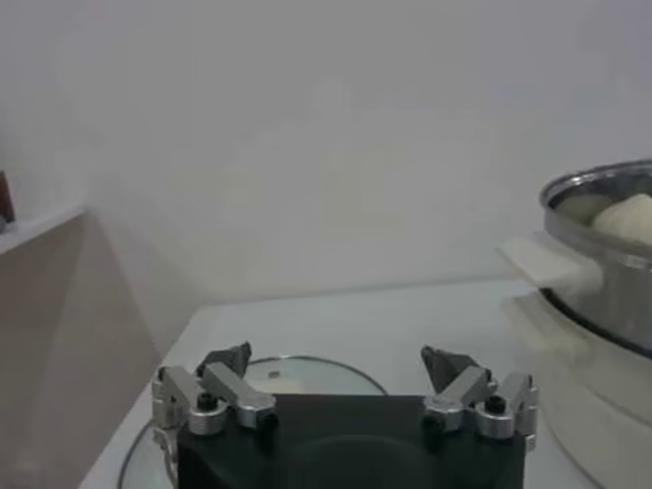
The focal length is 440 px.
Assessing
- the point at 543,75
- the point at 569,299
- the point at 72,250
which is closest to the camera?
the point at 569,299

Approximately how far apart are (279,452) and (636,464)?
1.011 ft

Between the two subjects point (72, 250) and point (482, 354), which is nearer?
point (482, 354)

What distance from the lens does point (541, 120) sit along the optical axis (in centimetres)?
63.2

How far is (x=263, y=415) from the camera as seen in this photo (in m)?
0.147

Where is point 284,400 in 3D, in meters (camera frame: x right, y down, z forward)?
(-0.016, 0.059, 0.164)

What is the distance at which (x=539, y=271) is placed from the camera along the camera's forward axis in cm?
30.7

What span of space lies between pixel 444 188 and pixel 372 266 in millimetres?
172

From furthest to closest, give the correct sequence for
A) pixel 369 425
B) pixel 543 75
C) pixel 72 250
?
pixel 72 250, pixel 543 75, pixel 369 425

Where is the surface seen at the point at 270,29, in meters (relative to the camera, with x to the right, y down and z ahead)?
(-0.081, -0.308, 0.627)

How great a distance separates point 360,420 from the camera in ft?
0.495

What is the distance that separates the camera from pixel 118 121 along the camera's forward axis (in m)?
0.695

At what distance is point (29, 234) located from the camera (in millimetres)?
620

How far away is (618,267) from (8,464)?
1272mm

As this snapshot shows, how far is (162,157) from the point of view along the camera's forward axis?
709 millimetres

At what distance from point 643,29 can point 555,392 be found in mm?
511

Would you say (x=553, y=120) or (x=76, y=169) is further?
(x=76, y=169)

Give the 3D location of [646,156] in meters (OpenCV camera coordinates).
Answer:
(0.464, -0.128, 0.632)

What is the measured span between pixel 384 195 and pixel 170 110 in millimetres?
362

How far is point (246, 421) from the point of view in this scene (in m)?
0.147

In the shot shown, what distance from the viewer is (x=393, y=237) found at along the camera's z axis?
28.15 inches

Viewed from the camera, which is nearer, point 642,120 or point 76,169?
point 642,120

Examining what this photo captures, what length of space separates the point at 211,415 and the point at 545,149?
648 millimetres
